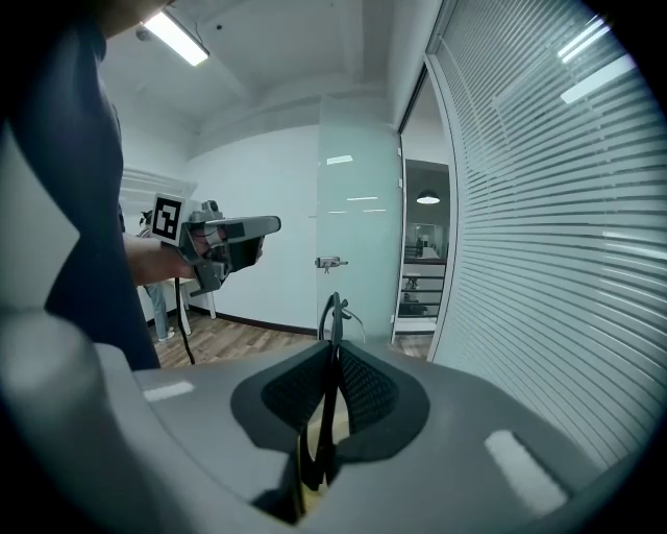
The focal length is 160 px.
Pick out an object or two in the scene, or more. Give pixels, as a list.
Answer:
- black glasses (334,311)

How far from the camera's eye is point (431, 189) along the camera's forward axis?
181.5 centimetres

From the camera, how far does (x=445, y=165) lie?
61.12 inches

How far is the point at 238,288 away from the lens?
6.055 ft

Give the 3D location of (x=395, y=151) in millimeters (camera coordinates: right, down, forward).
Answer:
(583, -1109, 1298)

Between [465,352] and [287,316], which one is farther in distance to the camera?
[287,316]

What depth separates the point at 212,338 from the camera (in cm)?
150.6

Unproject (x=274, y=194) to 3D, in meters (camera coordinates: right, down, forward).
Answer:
(-0.685, -0.782, 1.605)

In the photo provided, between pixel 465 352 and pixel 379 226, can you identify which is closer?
pixel 465 352

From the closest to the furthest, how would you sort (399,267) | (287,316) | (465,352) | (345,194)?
1. (465,352)
2. (345,194)
3. (399,267)
4. (287,316)

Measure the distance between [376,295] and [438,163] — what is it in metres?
1.784

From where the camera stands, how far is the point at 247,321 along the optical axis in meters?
1.896

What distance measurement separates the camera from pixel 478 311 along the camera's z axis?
43.8 centimetres

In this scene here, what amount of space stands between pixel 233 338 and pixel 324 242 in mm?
1619

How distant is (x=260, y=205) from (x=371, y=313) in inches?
66.27

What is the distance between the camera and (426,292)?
1866mm

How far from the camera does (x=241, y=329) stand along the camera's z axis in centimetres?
179.0

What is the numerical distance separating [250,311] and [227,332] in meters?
0.404
